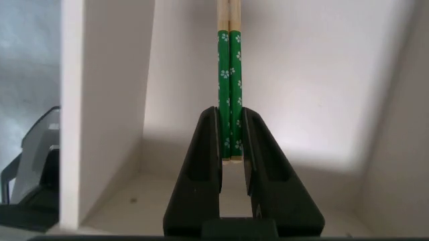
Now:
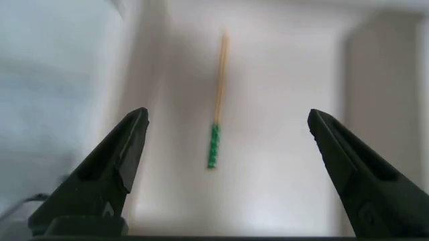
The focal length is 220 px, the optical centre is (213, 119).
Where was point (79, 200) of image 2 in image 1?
on the gripper
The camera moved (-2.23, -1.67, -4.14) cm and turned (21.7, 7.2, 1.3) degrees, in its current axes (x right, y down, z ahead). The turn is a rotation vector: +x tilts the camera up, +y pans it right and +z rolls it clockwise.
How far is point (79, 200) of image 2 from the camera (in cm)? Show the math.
Match in image 1: it moves with the camera, so can't triangulate
Depth by eye ~ 7.2 cm
